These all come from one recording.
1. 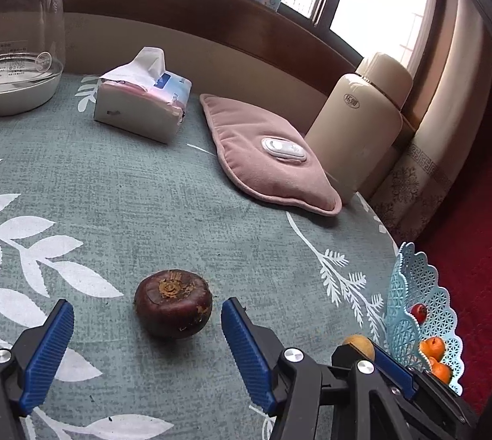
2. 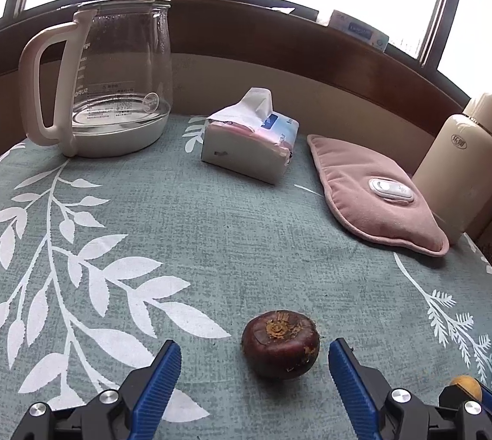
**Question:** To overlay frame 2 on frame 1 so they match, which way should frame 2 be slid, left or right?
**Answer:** Left

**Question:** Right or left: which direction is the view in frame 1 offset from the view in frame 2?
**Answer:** Right

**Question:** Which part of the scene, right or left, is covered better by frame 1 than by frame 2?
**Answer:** Right

